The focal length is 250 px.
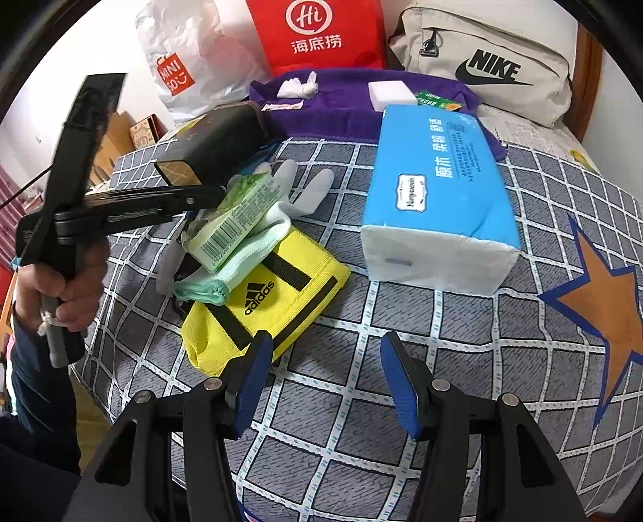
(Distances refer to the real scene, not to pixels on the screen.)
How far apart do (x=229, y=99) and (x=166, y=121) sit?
1.542 feet

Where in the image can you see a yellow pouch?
[281, 305]

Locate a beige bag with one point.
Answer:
(490, 68)

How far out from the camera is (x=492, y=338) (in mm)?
121

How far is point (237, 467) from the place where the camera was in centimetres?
10.9

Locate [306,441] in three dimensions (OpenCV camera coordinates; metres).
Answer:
(-0.012, 0.096, 0.117)

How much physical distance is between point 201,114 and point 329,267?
528 millimetres

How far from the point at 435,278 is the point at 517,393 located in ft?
0.285

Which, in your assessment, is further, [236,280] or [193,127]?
[193,127]

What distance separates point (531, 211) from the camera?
16.5cm

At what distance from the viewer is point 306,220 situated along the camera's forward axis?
0.199m

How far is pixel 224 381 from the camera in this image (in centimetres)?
7.5

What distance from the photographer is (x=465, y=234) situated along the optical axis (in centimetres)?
10.4

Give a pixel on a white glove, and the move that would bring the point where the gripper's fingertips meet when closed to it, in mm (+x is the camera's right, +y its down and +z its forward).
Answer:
[257, 245], offset (-44, -54, 22)

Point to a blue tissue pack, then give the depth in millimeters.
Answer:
(434, 193), 116 millimeters

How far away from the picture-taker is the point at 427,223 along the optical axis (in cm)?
10.9

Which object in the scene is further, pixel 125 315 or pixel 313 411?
pixel 125 315

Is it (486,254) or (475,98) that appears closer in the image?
(486,254)

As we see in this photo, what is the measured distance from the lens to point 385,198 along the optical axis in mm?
122

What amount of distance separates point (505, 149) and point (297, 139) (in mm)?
245

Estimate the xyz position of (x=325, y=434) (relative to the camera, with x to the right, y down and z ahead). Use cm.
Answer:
(-0.1, 9.1, 11.8)

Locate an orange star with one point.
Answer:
(595, 317)
